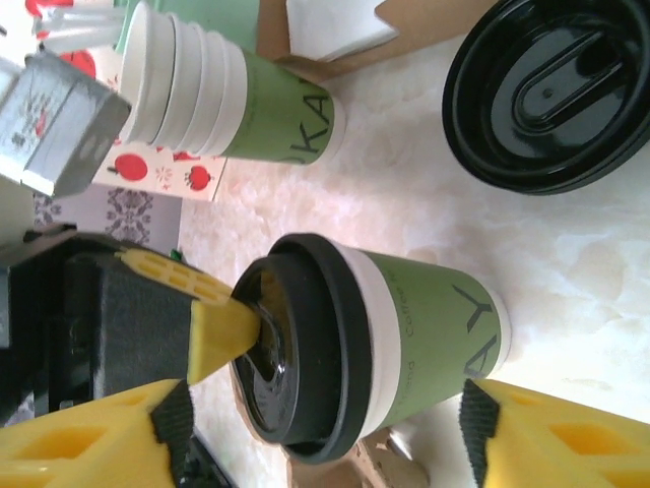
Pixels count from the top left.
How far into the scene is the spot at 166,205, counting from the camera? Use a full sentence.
The camera is separated from the spot at 166,205 by 71.0 cm.
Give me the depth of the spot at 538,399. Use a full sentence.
Seen from the camera, the spot at 538,399 lies at a depth of 7.8 cm.
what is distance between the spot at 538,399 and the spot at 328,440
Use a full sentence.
The distance of the spot at 538,399 from the spot at 328,440 is about 7.8 cm.
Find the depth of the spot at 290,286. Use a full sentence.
Seen from the camera, the spot at 290,286 lies at a depth of 13.6 cm.
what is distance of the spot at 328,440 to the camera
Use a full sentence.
The spot at 328,440 lies at roughly 13.4 cm from the camera.
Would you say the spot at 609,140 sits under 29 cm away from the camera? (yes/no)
yes
